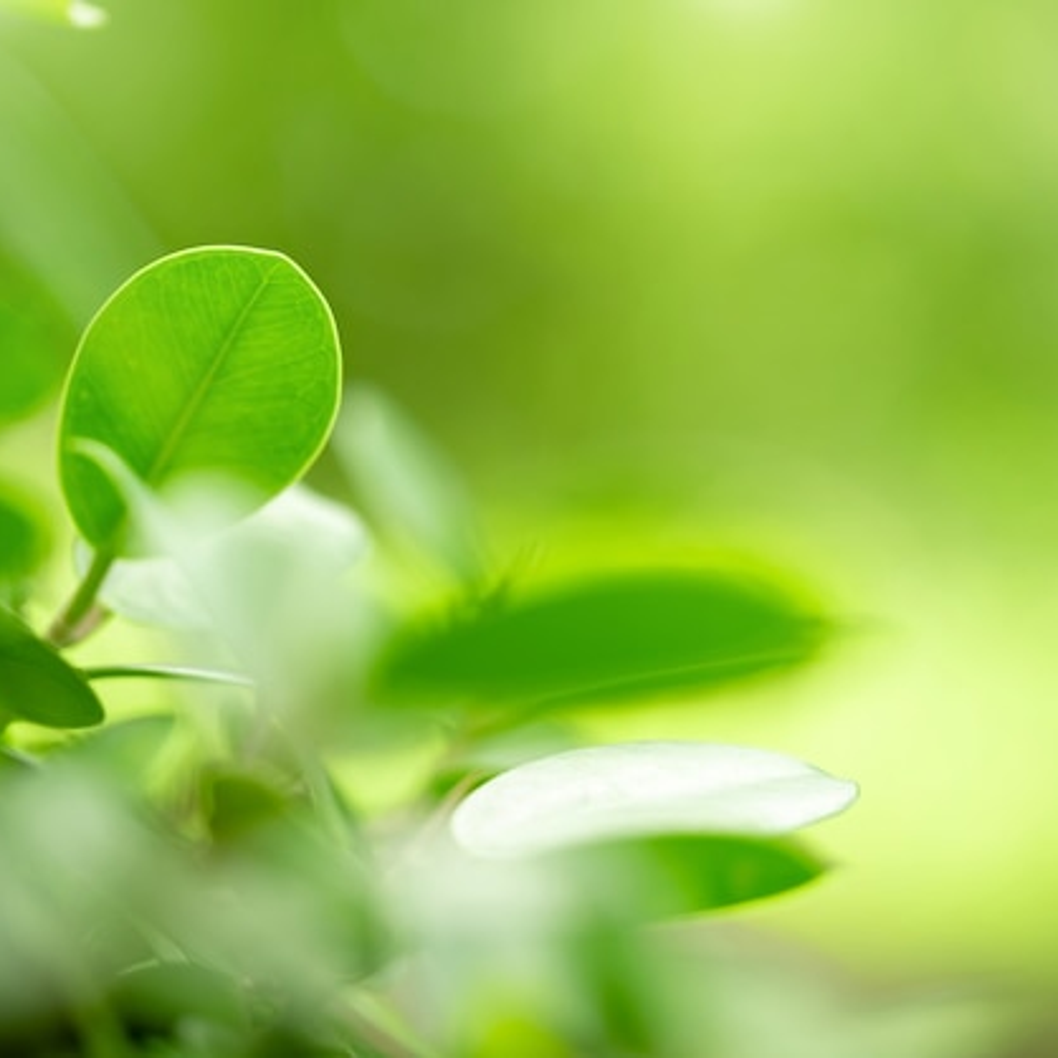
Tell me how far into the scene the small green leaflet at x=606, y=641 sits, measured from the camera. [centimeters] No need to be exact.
26 cm
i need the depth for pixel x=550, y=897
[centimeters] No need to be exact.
28 cm
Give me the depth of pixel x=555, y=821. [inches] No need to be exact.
11 in
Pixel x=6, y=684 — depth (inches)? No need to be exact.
12 in
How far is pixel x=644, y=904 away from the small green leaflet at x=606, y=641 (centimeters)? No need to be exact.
5 cm
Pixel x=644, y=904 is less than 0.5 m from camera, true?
Yes
